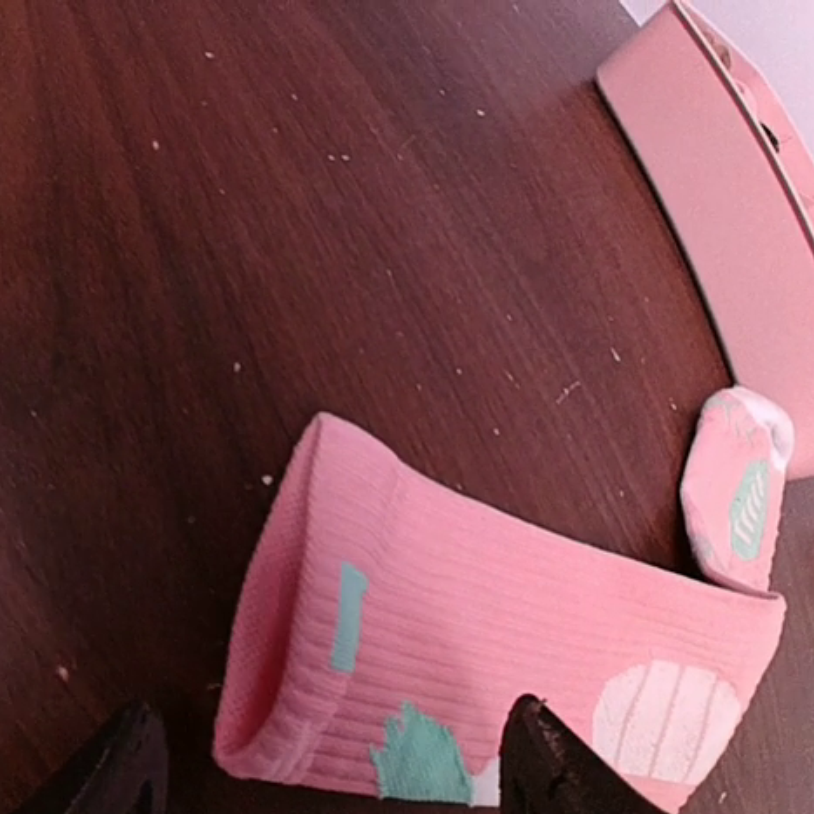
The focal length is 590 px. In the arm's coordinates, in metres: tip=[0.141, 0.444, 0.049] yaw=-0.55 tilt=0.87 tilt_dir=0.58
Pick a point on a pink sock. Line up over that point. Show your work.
Pink sock: pixel (405, 609)
Going straight down, the gripper lands at: (298, 719)
Offset right in the picture ≈ 0.037 m
Offset up in the picture ≈ 0.022 m
Picture right, in the arm's axes = (cos(yaw), sin(yaw)) = (cos(-0.55), sin(-0.55)) = (0.853, -0.523)
Picture up, in the arm's axes = (-sin(yaw), cos(yaw)) = (0.523, 0.853)
Move = offset right × picture right + offset up × picture up = 0.037 × (0.853, -0.523) + 0.022 × (0.523, 0.853) = (0.043, -0.001) m
Target = tip + move = (0.141, 0.444) + (0.043, -0.001) = (0.184, 0.443) m
Length of the move = √(0.043² + (-0.001)²) = 0.043 m
Lined up to begin with (within 0.02 m)? 0.043 ≥ 0.02, so no
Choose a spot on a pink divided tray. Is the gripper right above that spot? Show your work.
Pink divided tray: pixel (753, 213)
Going straight down, the gripper lands at: (298, 719)
Offset right in the picture ≈ 0.251 m
Offset up in the picture ≈ 0.204 m
Picture right, in the arm's axes = (cos(yaw), sin(yaw)) = (cos(-0.55), sin(-0.55)) = (0.853, -0.523)
Picture up, in the arm's axes = (-sin(yaw), cos(yaw)) = (0.523, 0.853)
Move = offset right × picture right + offset up × picture up = 0.251 × (0.853, -0.523) + 0.204 × (0.523, 0.853) = (0.321, 0.043) m
Target = tip + move = (0.141, 0.444) + (0.321, 0.043) = (0.462, 0.487) m
Length of the move = √(0.321² + 0.043²) = 0.324 m
Lined up (within 0.02 m)? 0.324 ≥ 0.02, so no
